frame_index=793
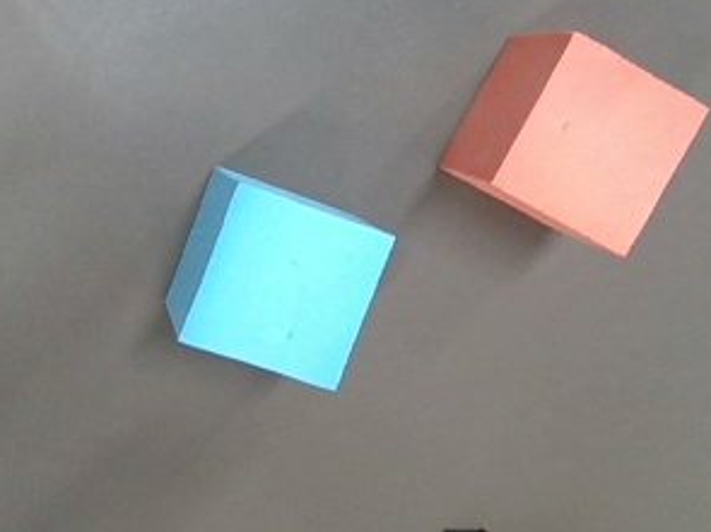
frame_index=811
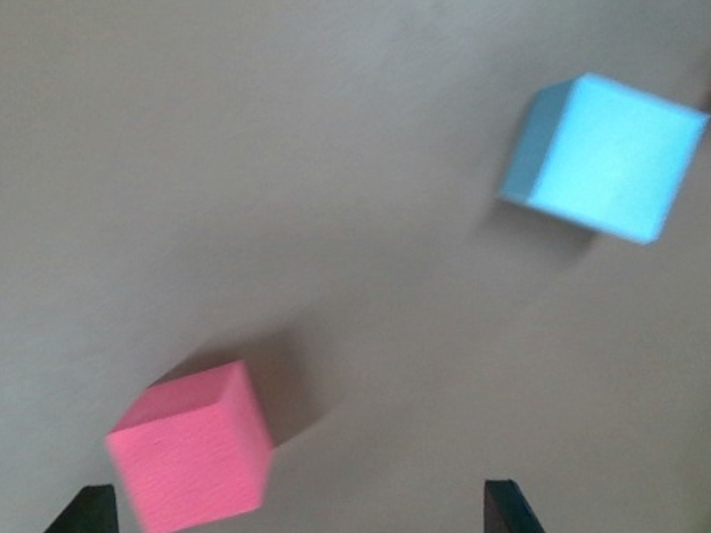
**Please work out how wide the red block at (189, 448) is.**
about 8.5 cm

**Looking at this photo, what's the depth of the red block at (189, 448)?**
about 30.3 cm

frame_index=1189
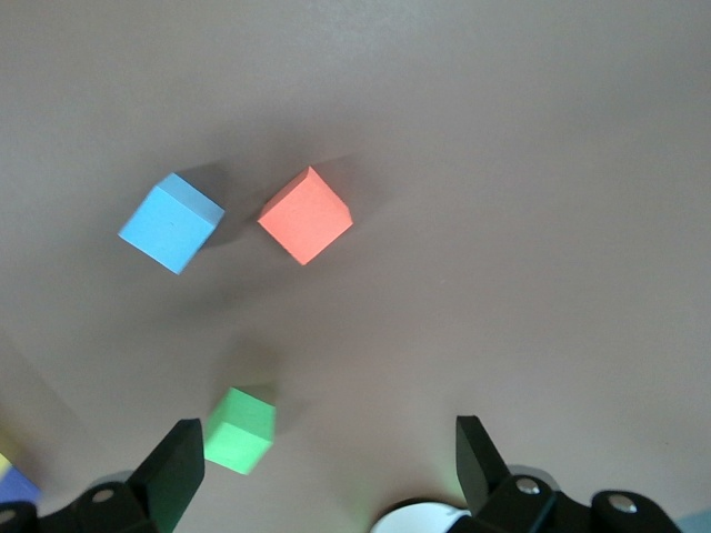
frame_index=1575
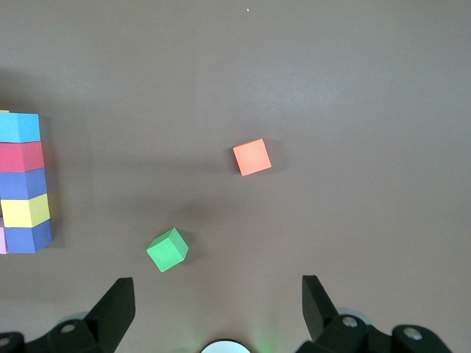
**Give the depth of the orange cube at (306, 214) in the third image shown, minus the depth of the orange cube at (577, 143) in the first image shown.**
5.7 cm

